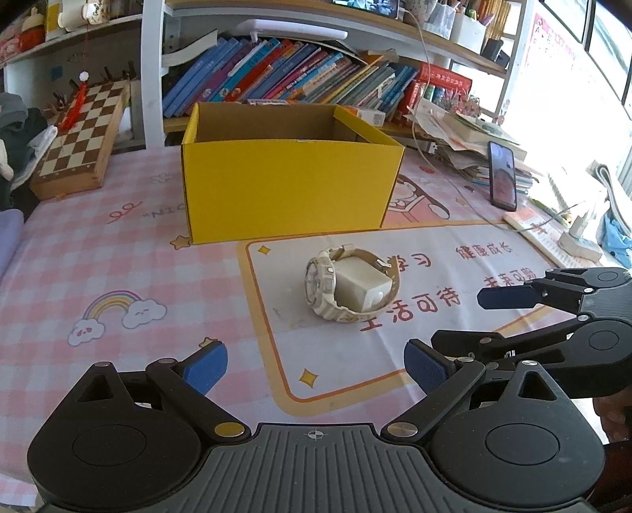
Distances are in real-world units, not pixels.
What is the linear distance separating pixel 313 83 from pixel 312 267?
22.17 inches

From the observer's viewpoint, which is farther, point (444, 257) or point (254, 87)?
point (254, 87)

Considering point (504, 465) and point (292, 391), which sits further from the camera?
point (292, 391)

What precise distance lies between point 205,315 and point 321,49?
64.3 cm

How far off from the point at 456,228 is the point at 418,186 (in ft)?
0.457

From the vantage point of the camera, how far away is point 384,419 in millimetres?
198

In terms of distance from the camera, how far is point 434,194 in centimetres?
50.9

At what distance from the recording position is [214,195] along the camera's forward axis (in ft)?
0.902

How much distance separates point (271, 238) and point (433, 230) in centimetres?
23.6

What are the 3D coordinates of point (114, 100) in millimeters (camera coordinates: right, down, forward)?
(-391, -331, 396)

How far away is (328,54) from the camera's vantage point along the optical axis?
55.3 centimetres

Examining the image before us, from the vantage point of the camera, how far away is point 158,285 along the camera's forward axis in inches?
10.22

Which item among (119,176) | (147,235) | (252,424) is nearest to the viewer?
(252,424)

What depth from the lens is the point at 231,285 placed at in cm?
27.6

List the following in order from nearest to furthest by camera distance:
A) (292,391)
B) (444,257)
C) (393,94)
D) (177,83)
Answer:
(292,391)
(444,257)
(177,83)
(393,94)

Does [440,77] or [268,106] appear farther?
[440,77]

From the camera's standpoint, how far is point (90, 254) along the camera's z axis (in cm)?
27.1

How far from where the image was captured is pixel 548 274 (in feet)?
0.605

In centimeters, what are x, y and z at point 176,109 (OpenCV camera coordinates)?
(-31.9, -36.9, 54.1)

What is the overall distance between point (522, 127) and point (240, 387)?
1.504 m

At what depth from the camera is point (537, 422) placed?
1.99 inches

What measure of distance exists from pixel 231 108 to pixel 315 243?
262mm

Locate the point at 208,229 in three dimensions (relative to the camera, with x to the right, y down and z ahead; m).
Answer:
(-0.117, -0.046, 0.302)
